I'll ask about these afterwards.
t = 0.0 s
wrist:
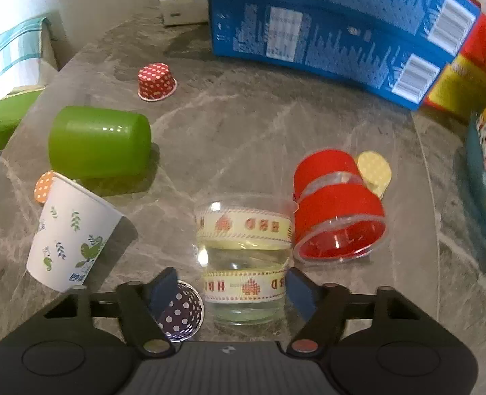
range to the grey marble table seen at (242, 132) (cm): 26.0
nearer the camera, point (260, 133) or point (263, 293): point (263, 293)
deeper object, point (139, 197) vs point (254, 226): point (139, 197)
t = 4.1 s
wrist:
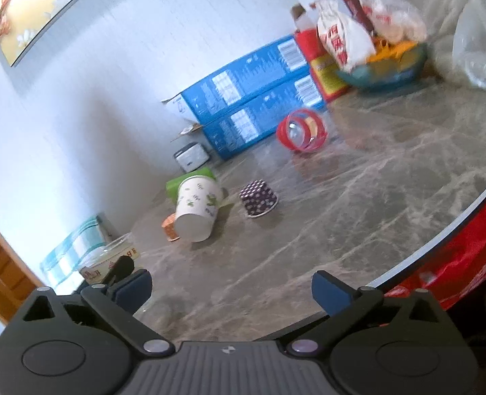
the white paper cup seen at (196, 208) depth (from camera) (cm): 33.3
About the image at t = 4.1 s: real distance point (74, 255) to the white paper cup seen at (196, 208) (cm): 84.3
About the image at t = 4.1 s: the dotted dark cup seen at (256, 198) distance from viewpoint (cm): 31.9
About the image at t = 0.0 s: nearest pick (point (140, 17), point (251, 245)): point (251, 245)
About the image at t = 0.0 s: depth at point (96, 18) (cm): 47.2
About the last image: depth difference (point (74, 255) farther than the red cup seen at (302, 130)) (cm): 46.3
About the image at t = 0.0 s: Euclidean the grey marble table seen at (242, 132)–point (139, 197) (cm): 12.3
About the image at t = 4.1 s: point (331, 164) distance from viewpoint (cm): 33.8
